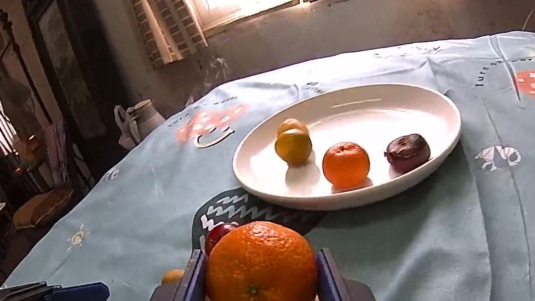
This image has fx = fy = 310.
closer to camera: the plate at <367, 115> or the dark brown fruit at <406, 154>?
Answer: dark brown fruit
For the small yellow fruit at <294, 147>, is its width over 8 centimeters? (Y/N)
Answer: N
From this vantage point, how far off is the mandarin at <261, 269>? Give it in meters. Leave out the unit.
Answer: 0.100
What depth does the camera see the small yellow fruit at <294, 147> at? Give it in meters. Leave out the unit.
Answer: 0.327
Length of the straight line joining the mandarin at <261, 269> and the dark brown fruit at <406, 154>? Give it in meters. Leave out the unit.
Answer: 0.204
